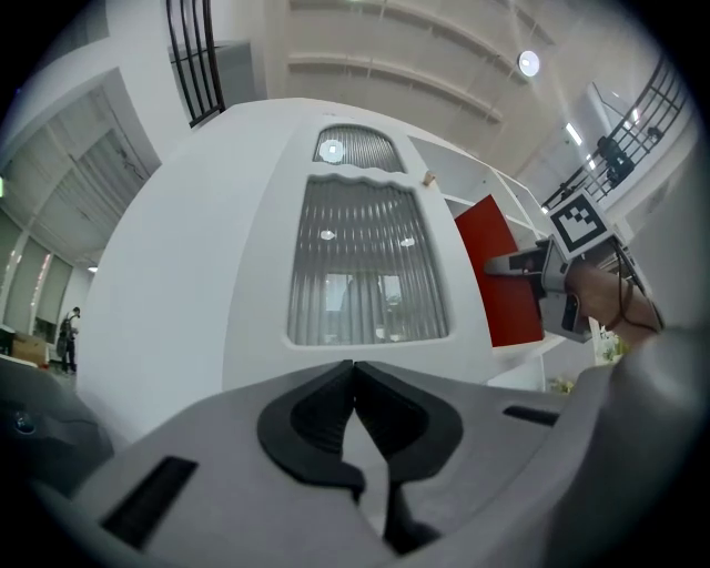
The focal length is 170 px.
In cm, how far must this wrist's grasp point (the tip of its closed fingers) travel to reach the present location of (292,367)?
7.0

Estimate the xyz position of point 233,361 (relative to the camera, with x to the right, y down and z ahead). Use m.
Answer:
(-0.109, 0.072, 0.123)

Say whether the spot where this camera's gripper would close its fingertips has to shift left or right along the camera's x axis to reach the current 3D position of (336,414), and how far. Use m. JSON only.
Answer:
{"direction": "left", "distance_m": 0.018}

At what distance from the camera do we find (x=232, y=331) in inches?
5.23

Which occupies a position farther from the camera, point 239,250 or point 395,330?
point 239,250

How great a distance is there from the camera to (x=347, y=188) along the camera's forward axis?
24.6 centimetres

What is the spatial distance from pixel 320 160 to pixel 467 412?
367 millimetres

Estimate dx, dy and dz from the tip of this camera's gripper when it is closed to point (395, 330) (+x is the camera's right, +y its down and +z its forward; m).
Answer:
(0.036, -0.001, 0.061)

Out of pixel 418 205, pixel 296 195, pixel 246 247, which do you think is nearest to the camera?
pixel 246 247

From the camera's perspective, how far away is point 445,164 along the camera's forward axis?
495 mm

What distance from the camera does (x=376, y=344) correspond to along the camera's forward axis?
0.505ft

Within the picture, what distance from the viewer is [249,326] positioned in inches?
5.43

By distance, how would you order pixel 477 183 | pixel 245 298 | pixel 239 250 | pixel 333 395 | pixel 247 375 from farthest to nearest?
pixel 477 183 → pixel 239 250 → pixel 245 298 → pixel 247 375 → pixel 333 395

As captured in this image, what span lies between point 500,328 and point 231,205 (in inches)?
25.70

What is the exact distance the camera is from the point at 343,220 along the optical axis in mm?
219

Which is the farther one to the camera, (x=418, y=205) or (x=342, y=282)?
(x=418, y=205)

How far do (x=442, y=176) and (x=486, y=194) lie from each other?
0.19 meters

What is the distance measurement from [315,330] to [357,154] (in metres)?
0.34

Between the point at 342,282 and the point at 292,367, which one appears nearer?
the point at 292,367

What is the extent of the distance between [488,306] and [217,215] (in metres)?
0.64

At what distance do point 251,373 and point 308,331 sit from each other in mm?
66

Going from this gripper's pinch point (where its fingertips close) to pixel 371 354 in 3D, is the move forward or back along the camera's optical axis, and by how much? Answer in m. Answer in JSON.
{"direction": "forward", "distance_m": 0.037}

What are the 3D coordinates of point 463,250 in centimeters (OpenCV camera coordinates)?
(16.1, -4.6, 22.0)

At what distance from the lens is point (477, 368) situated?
154 mm

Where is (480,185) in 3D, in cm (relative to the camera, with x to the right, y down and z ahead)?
(52.1, -39.5, 53.5)

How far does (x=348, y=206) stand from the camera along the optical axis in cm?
23.0

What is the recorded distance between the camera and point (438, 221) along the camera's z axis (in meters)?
0.23
